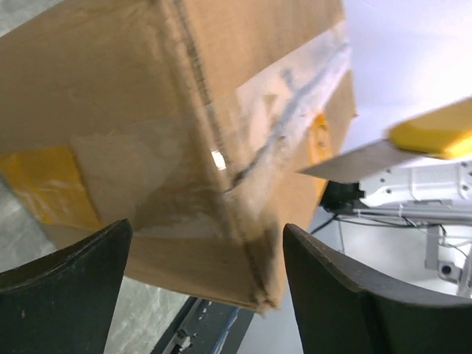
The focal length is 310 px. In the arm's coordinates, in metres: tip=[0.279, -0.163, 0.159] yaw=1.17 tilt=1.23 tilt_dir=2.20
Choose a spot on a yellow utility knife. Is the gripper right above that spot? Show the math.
Yellow utility knife: at (439, 134)
Where the gripper would land: (205, 228)
Offset right in the image ≈ -0.011 m (as if seen from straight overhead; perspective puts the point's pixel right of the landing spot)
Offset up in the image ≈ 0.032 m
Image right, in the arm's axes = (cos(yaw), sin(yaw)) = (cos(1.17), sin(1.17)) = (0.390, 0.921)
Image up, in the arm's axes = (-sin(yaw), cos(yaw)) = (-0.921, 0.390)
Move = offset right × image right + offset up × image up = -0.011 × (0.390, 0.921) + 0.032 × (-0.921, 0.390) = (-0.034, 0.002) m
Target = tip + move = (0.279, -0.163) + (-0.034, 0.002) = (0.245, -0.161) m
Length of the move = √((-0.034)² + 0.002²) = 0.034 m
Lined up (within 0.02 m)? 0.034 ≥ 0.02, so no
